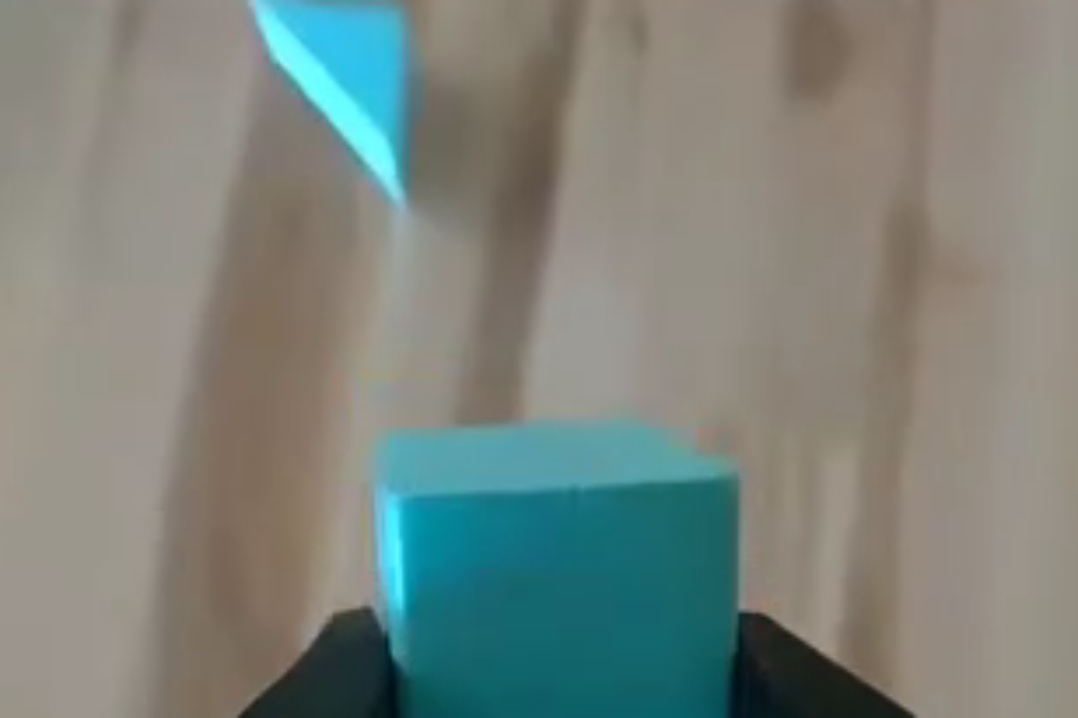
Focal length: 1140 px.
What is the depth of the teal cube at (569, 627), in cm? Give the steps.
Actual span ≈ 3.0 cm
Edges: (390, 634), (737, 622)
Span in the image = √((737 - 390)² + (634 - 622)²) = 347 px
Depth = focal length · actual span / span in the image = 1140 · 3.0 / 347 = 9.9 cm
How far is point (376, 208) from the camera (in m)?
0.307
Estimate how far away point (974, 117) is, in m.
0.305
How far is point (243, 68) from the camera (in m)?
0.316
